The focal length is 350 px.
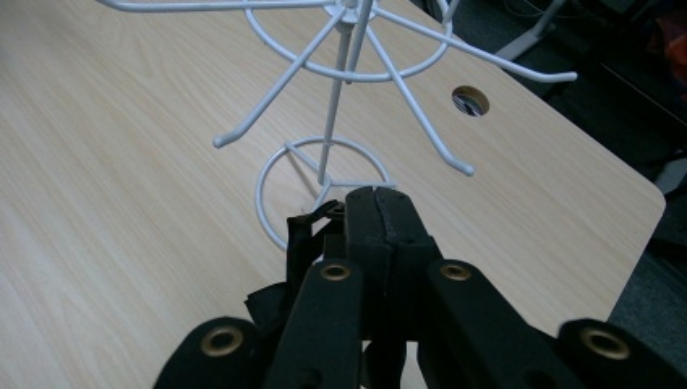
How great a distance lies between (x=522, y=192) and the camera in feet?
1.270

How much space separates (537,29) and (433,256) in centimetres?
172.8

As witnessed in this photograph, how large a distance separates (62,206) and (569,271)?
479 millimetres

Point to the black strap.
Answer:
[300,243]

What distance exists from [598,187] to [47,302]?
551mm

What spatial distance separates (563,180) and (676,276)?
1144mm

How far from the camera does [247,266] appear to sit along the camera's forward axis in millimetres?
305

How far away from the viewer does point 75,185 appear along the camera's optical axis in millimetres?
314

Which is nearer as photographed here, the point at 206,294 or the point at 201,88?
the point at 206,294

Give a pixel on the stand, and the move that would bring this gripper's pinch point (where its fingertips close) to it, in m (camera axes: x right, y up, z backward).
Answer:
(332, 122), offset (-0.016, 0.056, -0.133)

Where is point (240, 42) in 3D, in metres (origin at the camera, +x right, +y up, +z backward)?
(-0.123, 0.182, -0.423)

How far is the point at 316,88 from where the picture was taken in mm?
408

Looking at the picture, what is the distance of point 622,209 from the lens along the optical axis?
0.399 meters

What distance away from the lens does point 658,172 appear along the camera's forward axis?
130.8 cm

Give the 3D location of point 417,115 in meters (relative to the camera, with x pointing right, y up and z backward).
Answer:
(0.029, 0.030, -0.137)

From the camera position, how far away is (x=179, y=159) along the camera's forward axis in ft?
1.120

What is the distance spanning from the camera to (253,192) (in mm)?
338

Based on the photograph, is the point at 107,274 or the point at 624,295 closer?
the point at 107,274

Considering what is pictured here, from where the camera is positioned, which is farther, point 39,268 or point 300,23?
point 300,23
